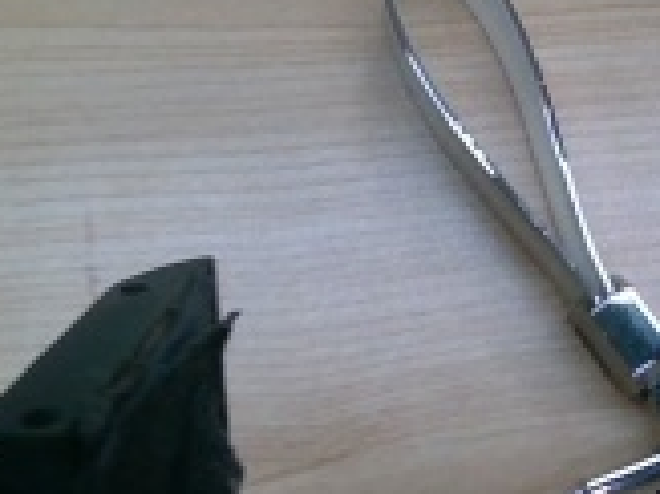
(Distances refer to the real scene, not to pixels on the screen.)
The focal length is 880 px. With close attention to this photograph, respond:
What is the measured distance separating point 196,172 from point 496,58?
0.198 feet

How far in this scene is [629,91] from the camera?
163 millimetres

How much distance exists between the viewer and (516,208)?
6.07 inches

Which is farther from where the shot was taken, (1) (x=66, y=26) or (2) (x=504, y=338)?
(1) (x=66, y=26)

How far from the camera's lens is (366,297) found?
6.28 inches

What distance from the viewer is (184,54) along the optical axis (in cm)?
17.3

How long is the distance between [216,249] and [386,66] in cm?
4.7

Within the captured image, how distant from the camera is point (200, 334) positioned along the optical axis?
0.091 meters

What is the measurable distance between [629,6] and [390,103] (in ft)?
0.165

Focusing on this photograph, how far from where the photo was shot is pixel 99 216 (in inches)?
6.61

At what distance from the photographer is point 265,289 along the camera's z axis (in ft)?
0.531

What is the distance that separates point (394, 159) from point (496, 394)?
47 mm

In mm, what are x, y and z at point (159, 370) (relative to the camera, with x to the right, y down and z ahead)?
(-15, 11, 81)

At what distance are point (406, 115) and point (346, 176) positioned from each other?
0.016 m

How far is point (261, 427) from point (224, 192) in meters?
0.044

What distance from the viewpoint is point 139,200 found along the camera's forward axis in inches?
6.61

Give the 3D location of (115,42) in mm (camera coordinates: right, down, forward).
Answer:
(-40, -39, 175)

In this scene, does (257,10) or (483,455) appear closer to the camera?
(483,455)

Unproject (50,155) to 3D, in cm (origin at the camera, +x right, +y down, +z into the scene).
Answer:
(-5.1, -1.7, 17.2)

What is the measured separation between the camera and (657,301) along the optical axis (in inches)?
6.07
